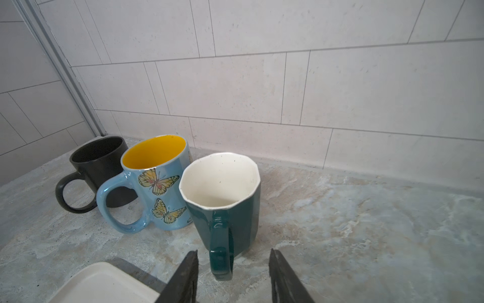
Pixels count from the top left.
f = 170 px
> If someone wants the gripper to touch the handle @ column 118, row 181, which way, right or left, should they move it in the camera's view?
A. left
B. right
A.
> If I tell the robot to shift its gripper leftward in the camera frame, will that help it reach the handle?
A. no
B. yes
B.
> Passing an item from the spot of the black mug @ column 104, row 168 to the spot of the dark teal mug @ column 220, row 180, which image direction does it move: left or right?
A. right
B. left
A.
> In the horizontal range covered by the dark teal mug @ column 220, row 180 and the black mug @ column 104, row 168, is the black mug @ column 104, row 168 at the left or right end?
A. left
B. right
A.
